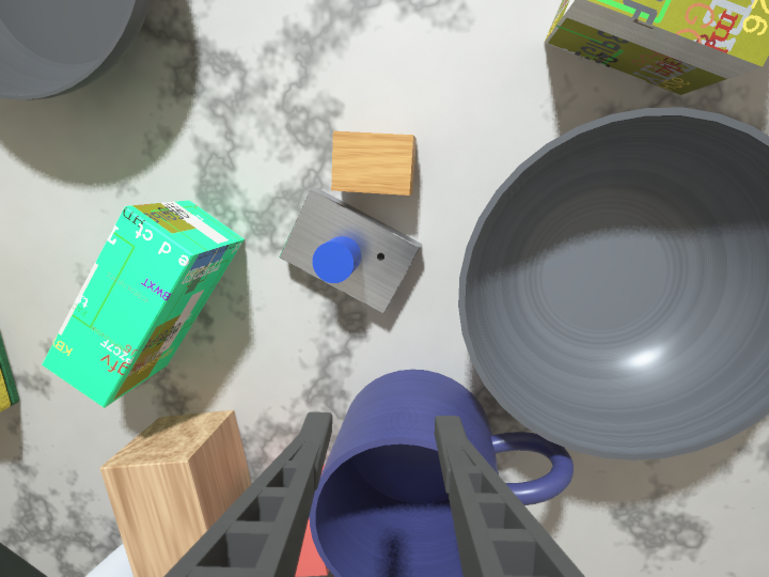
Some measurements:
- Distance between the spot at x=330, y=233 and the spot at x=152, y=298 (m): 0.09
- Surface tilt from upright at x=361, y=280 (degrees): 90
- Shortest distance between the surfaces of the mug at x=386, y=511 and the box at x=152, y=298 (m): 0.11
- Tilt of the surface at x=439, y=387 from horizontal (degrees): 90
